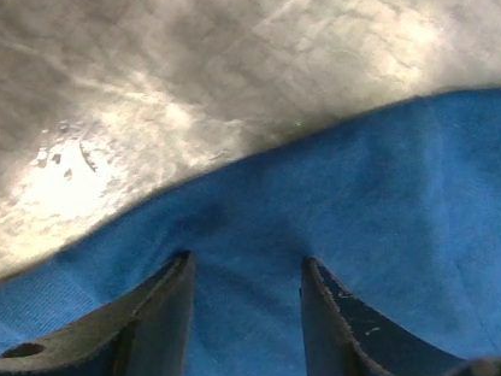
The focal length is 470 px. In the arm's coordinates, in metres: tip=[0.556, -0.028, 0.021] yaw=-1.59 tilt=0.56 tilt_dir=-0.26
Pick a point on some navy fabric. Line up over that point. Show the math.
Navy fabric: at (473, 212)
Where the gripper would land: (244, 261)
Error right in the image ≈ 0.077 m
Error up in the image ≈ 0.013 m
Image right, in the arm's axes = (cos(yaw), sin(yaw)) = (cos(-1.59), sin(-1.59)) = (-0.019, -1.000)
Image up, in the arm's axes = (-sin(yaw), cos(yaw)) = (1.000, -0.019)
Move = error right · image right + error up · image up = 0.077 · (-0.019, -1.000) + 0.013 · (1.000, -0.019) = (0.012, -0.077) m
New position = tip + move = (0.556, -0.028) + (0.012, -0.077) = (0.568, -0.105) m
Distance to move = √(0.012² + (-0.077)²) = 0.078 m
Lined up already (within 0.02 m)? 0.078 ≥ 0.02, so no
